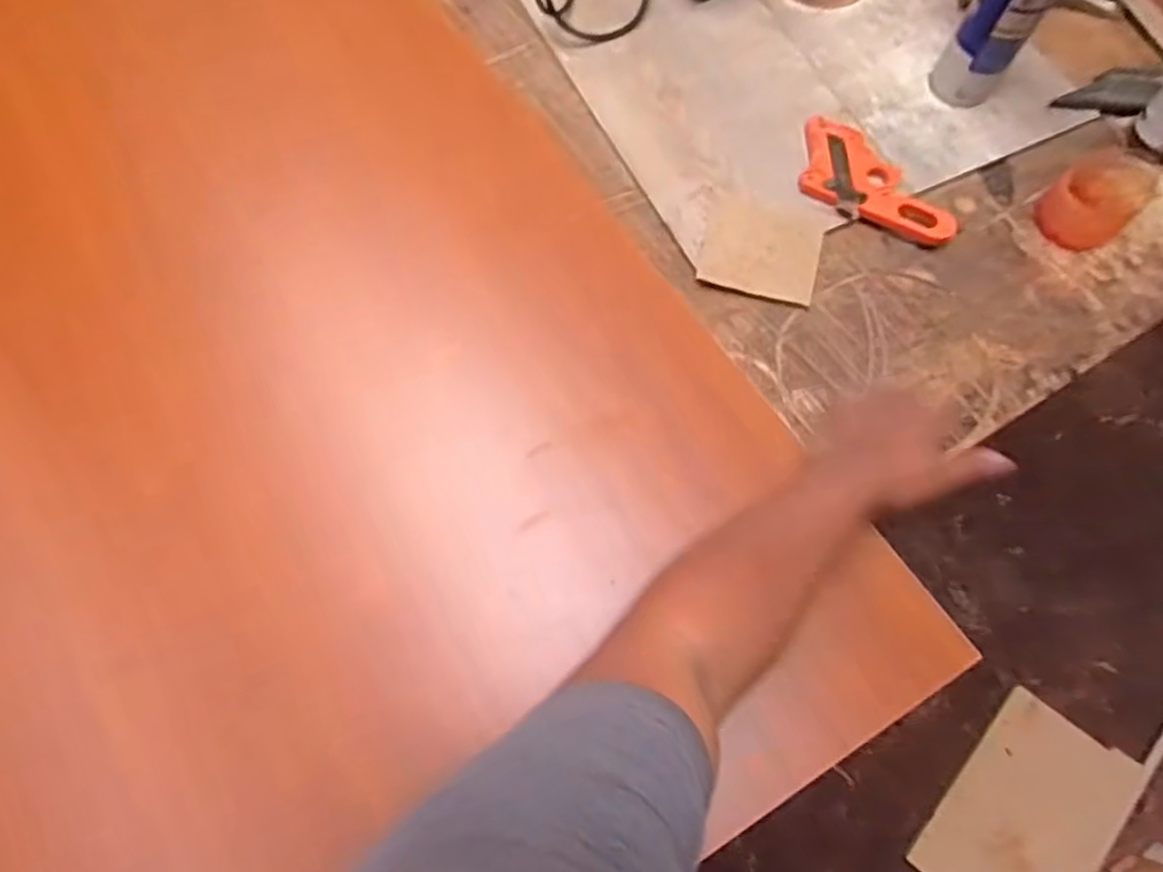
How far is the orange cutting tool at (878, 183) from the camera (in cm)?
71.9
